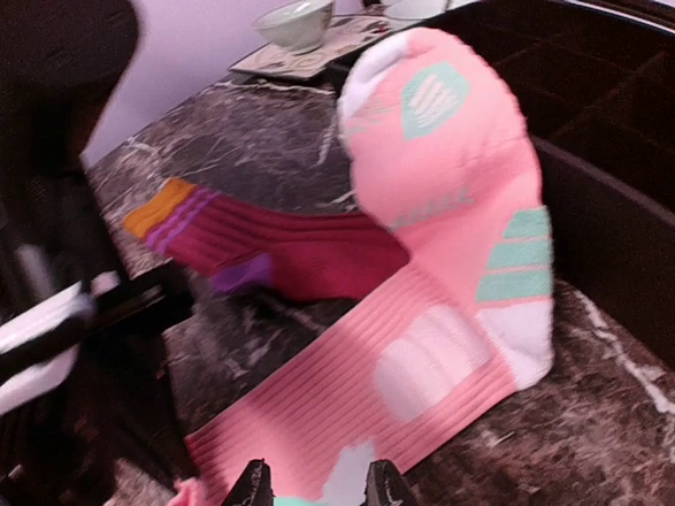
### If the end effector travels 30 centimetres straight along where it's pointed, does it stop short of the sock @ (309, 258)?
No

